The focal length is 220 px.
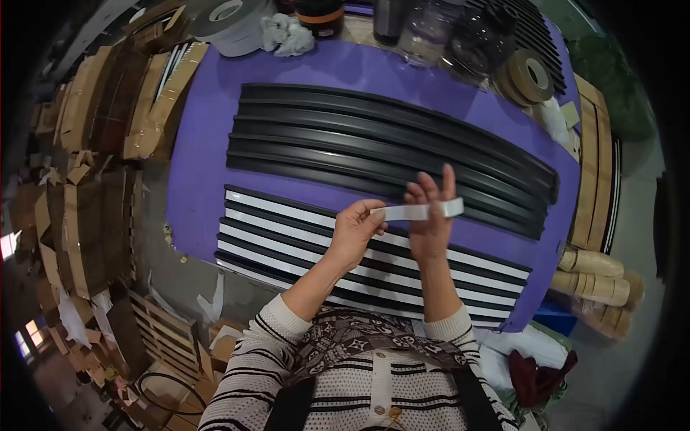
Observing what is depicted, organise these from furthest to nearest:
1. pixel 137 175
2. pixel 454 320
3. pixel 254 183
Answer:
pixel 137 175, pixel 254 183, pixel 454 320

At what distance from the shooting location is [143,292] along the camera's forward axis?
1393mm

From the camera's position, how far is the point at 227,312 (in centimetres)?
137.6

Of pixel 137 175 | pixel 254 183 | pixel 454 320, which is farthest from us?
pixel 137 175

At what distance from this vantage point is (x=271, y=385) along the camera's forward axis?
0.644ft

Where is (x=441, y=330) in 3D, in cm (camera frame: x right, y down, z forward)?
(17.3, 16.5, 29.6)

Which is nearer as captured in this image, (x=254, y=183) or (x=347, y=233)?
(x=347, y=233)

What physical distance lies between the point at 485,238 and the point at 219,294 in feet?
5.079

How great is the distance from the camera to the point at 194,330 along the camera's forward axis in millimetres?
1432

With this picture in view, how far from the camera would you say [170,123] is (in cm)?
104.9

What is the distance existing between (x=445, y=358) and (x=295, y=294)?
0.231 m

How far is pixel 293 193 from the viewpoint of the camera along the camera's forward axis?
16.47 inches

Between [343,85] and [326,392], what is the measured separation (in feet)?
1.658

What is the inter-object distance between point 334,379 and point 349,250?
17.2 cm

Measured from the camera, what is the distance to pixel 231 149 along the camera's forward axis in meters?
0.436

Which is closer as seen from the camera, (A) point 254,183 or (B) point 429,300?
(B) point 429,300

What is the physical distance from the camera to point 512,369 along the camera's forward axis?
56.7 cm

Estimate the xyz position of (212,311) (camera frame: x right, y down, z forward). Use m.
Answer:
(-0.905, 0.624, 1.387)

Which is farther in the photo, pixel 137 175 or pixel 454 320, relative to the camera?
pixel 137 175

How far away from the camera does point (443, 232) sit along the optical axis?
260 mm

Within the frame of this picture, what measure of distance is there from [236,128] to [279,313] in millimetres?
397

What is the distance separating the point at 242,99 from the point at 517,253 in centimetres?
76.1

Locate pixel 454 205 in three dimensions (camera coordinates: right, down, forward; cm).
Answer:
(17.1, -3.0, 28.0)
